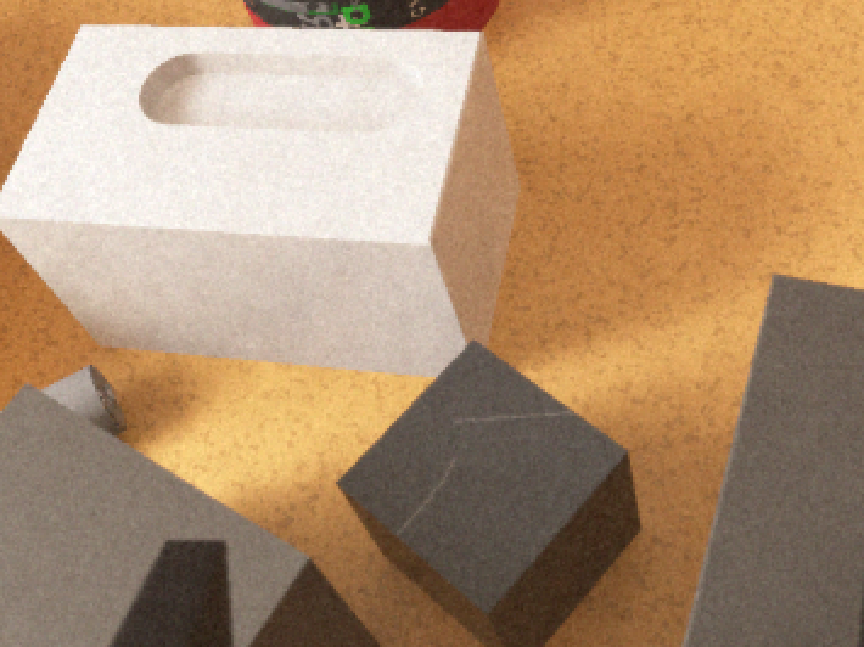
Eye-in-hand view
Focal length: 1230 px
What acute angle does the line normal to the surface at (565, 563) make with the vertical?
90°.

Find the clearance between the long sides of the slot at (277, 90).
17 millimetres.

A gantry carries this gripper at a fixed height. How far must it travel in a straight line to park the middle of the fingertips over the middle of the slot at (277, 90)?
122 millimetres.

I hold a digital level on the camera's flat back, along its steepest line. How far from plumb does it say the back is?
57°.

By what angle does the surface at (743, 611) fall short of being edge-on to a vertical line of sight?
90°.

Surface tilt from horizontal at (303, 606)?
90°.

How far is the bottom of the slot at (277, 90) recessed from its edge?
6 millimetres.

